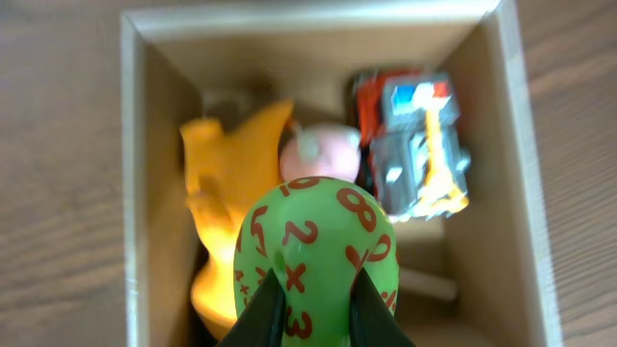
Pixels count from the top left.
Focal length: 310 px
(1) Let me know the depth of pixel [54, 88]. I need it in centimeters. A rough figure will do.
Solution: about 25cm
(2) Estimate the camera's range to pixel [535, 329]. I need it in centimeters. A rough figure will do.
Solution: about 16cm
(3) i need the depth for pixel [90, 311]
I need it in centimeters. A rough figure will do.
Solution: about 23cm
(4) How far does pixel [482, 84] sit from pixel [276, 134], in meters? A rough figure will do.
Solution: about 0.12m
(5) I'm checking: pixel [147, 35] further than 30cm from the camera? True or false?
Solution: false
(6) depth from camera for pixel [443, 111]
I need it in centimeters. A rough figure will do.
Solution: about 18cm
